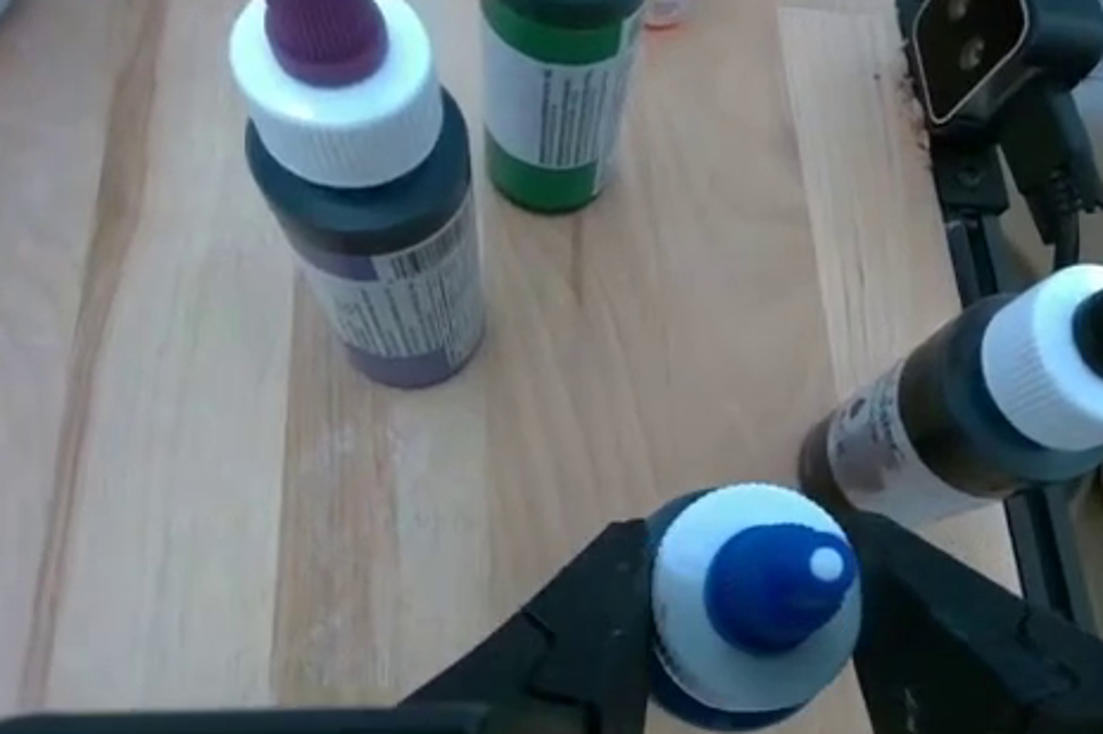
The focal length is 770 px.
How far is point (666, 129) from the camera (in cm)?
23.3
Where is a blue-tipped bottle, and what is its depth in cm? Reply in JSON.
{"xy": [754, 564], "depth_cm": 8.4}
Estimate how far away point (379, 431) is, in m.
0.189
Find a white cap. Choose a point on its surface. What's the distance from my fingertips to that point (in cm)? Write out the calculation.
Where the fingertips would meet: at (741, 538), depth: about 11.0 cm
White cap: at (348, 134), depth: about 10.6 cm
Ahead = object depth - fingertip depth = 10.6 - 11.0 = -0.4 cm
Right of the fingertips: about -5.5 cm
Down from the fingertips: about -5.6 cm
Total distance = sqrt(ahead^2 + right^2 + down^2) = sqrt((-0.4)^2 + (-5.5)^2 + (-5.6)^2) = 7.9 cm
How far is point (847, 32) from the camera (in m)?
0.260
